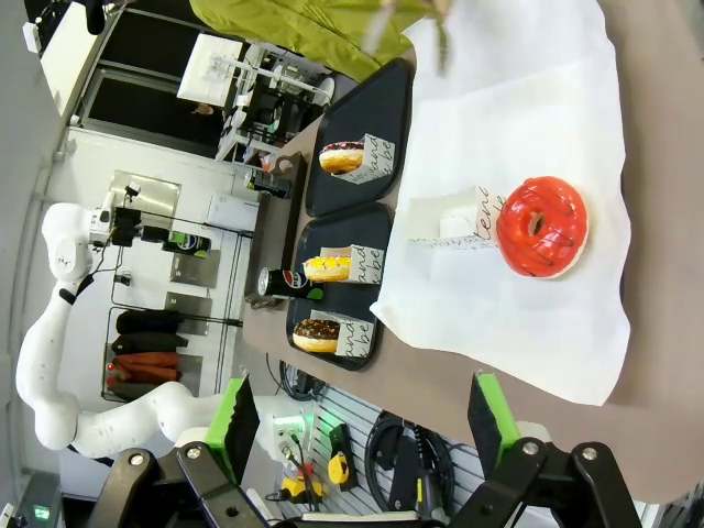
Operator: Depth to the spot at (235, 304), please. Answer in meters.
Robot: 3.79 meters from the camera.
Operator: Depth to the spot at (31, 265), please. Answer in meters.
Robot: 2.87 meters from the camera.
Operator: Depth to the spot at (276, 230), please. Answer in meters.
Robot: 1.03 meters from the camera.
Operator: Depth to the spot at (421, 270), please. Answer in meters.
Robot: 0.47 meters from the camera.
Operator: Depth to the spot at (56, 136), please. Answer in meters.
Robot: 2.82 meters from the camera.
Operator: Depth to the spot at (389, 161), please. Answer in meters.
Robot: 0.61 meters from the camera.
